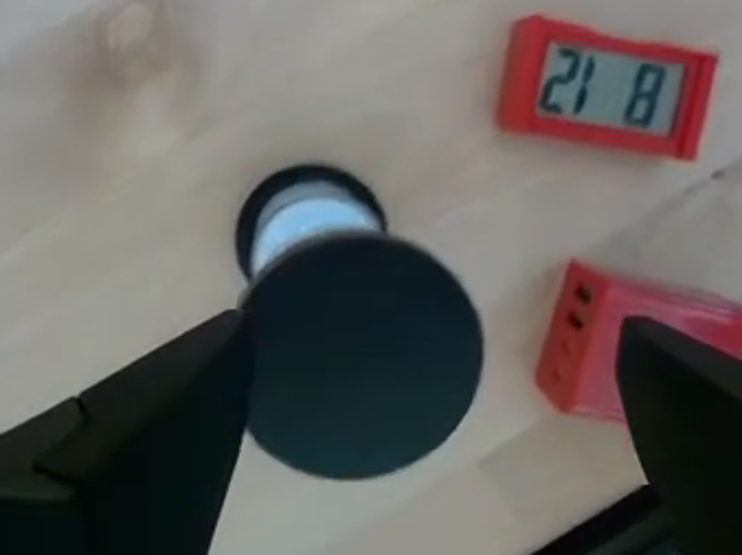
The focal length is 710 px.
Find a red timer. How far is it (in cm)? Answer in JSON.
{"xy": [602, 91], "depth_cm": 21.4}
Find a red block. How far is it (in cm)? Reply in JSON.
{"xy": [602, 297], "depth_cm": 21.5}
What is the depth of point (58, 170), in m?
0.204
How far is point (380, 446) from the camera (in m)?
0.125
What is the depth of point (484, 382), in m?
0.240
